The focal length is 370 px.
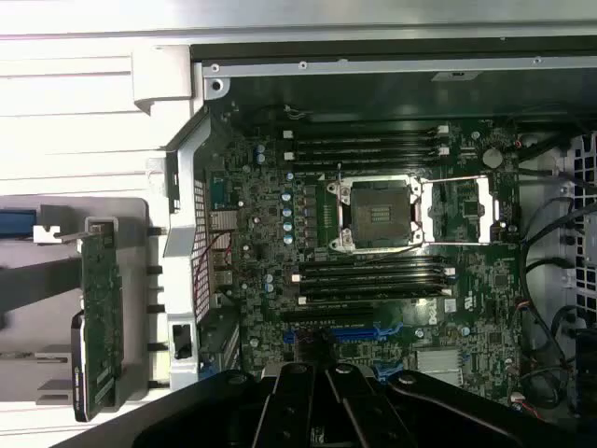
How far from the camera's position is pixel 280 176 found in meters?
0.358

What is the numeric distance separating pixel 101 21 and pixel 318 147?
257mm

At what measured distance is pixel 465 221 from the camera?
0.363m

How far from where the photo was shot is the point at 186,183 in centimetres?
22.2

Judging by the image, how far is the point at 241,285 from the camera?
14.10 inches

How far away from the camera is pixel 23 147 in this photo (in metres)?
0.371

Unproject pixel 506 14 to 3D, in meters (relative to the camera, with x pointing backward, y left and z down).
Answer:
(-0.373, -0.215, -0.220)

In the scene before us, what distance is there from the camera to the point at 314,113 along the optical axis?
0.330 m

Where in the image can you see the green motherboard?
(271, 234)

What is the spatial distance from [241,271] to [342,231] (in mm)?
106

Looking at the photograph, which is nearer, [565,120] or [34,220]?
[34,220]

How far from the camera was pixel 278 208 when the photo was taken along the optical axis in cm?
35.9

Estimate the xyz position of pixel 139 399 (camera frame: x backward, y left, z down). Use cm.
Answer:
(-37.2, 16.2, 17.5)

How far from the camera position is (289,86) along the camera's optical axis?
0.235 m

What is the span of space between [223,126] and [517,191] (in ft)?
0.963

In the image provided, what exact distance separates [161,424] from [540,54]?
26.1 cm

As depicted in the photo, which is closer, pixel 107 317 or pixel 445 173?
pixel 107 317

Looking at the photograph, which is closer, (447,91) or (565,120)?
(447,91)
